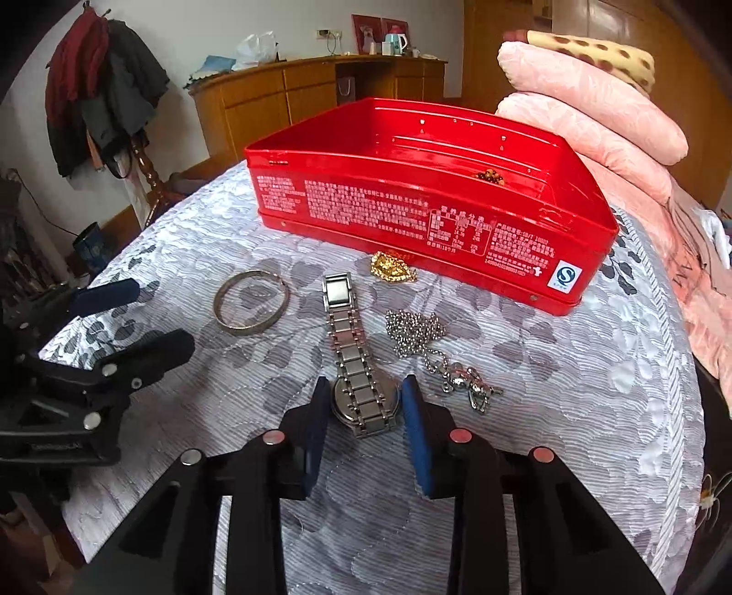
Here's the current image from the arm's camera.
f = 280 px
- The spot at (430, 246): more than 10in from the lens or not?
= Nope.
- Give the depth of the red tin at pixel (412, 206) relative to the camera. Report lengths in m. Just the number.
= 0.142
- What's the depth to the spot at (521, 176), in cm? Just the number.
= 26.9
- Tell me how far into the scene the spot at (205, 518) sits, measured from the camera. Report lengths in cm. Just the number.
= 4.8
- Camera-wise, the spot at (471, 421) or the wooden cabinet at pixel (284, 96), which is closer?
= spot at (471, 421)
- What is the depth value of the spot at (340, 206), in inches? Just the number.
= 6.4
